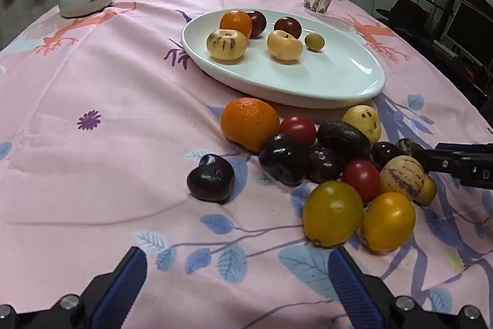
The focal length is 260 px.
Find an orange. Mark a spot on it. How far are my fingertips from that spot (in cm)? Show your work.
Where the fingertips would meet: pixel (236, 246), depth ~ 13.1 cm
Orange: pixel (249, 121), depth ~ 18.0 cm
Forward = object depth - fingertip depth = 18.0 - 13.1 = 4.9 cm
Right of the fingertips ~ 0.9 cm
Down from the fingertips ~ -7.4 cm
Distance = sqrt(forward**2 + right**2 + down**2) = sqrt(4.9**2 + 0.9**2 + (-7.4)**2) = 8.9 cm
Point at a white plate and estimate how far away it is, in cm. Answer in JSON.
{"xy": [341, 75], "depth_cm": 30.1}
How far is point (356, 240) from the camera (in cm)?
16.4
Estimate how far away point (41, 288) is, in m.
0.120
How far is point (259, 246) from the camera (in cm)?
15.7
